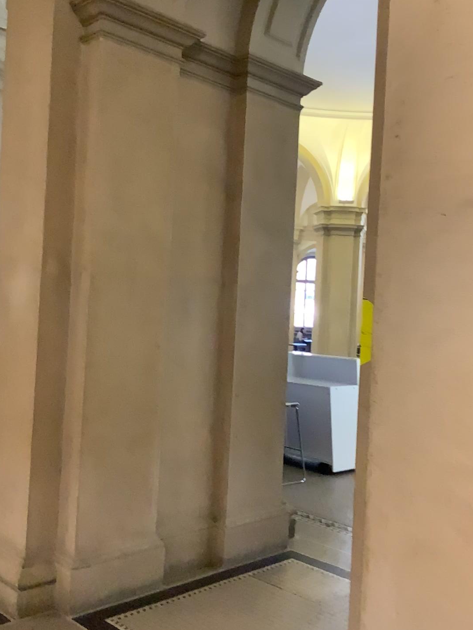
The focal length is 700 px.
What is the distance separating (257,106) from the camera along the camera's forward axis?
178 inches

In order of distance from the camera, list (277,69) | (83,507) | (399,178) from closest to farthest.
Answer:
(399,178) → (83,507) → (277,69)

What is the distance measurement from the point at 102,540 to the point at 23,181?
6.61 feet

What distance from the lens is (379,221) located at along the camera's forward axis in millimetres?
2205

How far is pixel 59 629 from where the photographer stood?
3.46m

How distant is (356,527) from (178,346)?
7.11 ft

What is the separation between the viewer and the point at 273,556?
4599 mm

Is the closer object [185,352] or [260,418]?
[185,352]

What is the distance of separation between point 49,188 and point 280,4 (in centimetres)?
196

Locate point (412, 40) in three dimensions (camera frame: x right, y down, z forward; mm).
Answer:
(535, -837, 2115)

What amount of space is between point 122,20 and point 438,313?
8.56 feet

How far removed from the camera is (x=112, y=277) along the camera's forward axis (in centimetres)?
378

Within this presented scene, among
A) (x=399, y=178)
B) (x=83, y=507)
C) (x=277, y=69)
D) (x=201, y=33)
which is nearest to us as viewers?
(x=399, y=178)

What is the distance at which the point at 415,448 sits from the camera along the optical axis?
6.76ft

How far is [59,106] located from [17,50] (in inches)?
22.6

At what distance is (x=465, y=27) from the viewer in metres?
1.98

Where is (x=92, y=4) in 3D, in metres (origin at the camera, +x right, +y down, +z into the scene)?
(-0.75, -1.63, 3.67)

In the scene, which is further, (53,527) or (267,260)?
(267,260)

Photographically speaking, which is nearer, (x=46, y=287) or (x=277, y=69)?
(x=46, y=287)

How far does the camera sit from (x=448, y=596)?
1.97 metres

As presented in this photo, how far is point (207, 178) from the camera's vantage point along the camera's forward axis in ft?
14.4

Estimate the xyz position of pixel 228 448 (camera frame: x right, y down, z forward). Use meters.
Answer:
(-0.05, 0.86, 4.55)

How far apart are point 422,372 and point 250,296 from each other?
2554mm
